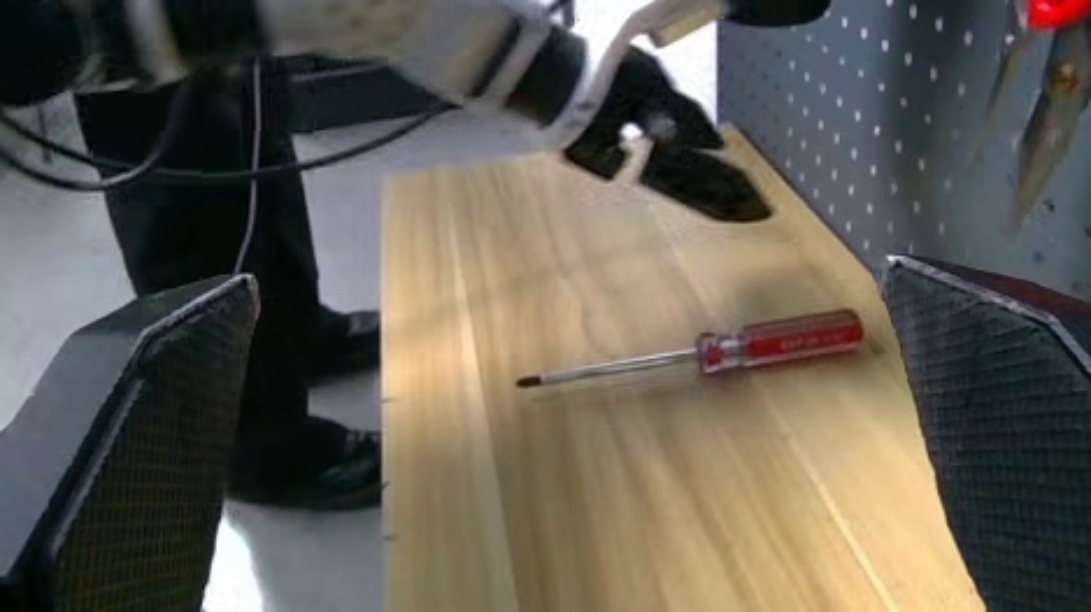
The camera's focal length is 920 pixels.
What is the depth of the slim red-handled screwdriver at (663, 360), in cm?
45.6
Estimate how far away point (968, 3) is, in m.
0.38
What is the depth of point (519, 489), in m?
0.40
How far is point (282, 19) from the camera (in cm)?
37.5
